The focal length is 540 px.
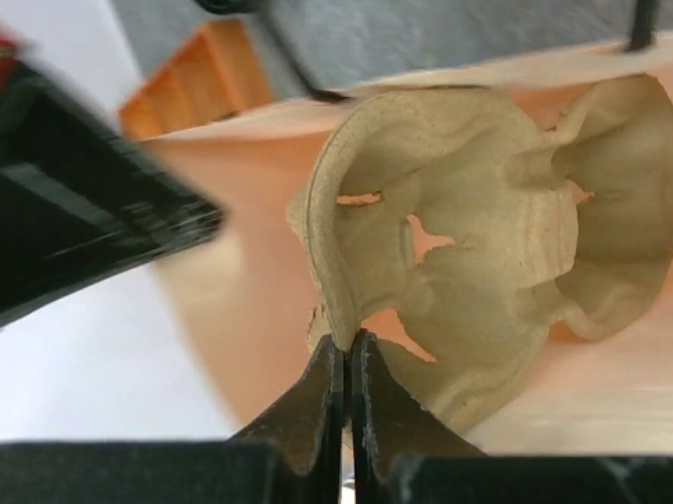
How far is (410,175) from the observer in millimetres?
179

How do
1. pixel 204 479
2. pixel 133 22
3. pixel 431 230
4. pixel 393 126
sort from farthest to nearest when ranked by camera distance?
pixel 133 22 → pixel 431 230 → pixel 393 126 → pixel 204 479

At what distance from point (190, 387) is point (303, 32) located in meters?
0.508

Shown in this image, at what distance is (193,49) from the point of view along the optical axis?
60.8 cm

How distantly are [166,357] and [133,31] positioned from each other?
446 mm

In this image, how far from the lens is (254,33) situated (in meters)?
0.587

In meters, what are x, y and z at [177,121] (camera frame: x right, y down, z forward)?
(-0.204, -0.168, 0.713)

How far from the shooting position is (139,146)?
16.8 centimetres

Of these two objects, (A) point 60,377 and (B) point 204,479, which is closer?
(B) point 204,479

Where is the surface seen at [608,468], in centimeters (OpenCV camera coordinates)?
(1.7, 1.3, 3.2)

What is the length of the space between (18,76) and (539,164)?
0.150 metres

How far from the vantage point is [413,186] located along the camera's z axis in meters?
0.183

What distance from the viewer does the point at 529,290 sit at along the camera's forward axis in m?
0.192

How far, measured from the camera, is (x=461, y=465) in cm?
3.2

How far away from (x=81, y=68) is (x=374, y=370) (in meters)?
0.765

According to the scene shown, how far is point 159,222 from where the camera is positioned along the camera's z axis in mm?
177

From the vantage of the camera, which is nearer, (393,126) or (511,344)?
(393,126)

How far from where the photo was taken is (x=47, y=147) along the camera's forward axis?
0.145m

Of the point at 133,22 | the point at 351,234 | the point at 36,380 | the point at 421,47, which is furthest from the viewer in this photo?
the point at 133,22

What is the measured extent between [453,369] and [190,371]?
671 millimetres

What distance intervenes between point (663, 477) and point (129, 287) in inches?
30.45

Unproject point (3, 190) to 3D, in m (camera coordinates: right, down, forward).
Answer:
(-0.083, -0.015, 0.138)

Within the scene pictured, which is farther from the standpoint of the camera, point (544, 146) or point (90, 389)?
point (90, 389)
